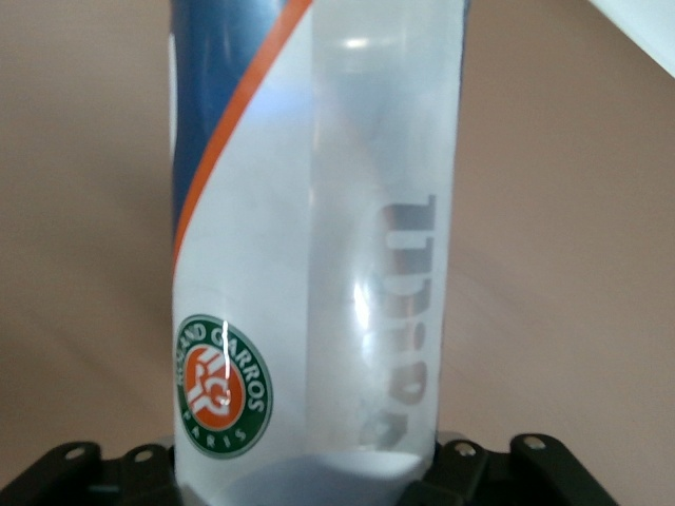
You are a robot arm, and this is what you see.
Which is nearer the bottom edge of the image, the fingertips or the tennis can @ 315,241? the fingertips
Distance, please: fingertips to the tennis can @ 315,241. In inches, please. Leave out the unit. 3.9
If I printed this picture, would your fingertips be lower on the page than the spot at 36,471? no
